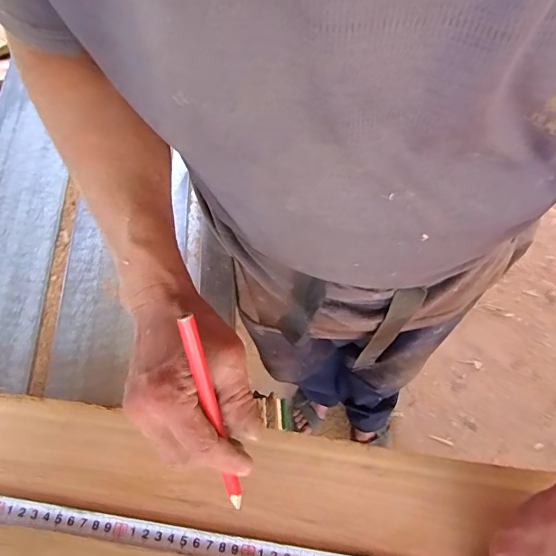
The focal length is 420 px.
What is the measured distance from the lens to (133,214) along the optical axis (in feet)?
1.002

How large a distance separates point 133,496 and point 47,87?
1.052ft

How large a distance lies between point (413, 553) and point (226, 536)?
5.62 inches

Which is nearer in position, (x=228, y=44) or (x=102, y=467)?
(x=228, y=44)

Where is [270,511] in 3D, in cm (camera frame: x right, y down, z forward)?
(-0.6, 18.2, 32.1)

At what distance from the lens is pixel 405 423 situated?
1208mm

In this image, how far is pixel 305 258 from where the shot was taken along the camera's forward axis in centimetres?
30.0

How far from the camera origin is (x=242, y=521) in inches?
12.62

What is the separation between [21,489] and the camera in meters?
0.328

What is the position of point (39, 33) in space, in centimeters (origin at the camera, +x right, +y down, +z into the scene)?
(-15.7, -16.1, 27.6)

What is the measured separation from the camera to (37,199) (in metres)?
0.478

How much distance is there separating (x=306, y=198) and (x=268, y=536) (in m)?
0.257

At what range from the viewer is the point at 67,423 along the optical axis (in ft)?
1.142

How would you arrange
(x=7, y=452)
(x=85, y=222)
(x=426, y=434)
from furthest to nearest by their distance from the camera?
(x=426, y=434) > (x=85, y=222) > (x=7, y=452)

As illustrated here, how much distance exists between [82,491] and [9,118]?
0.469 meters

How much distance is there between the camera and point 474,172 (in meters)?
0.232

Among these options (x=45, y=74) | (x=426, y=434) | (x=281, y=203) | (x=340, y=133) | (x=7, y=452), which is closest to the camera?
(x=340, y=133)

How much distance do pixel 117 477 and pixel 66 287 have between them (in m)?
0.202

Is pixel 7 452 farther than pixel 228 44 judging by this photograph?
Yes

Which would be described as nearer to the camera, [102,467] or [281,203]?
[281,203]

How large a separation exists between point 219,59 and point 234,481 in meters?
0.276

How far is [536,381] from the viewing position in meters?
1.293

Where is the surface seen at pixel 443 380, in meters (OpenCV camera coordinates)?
(0.506, 0.315, 1.283)
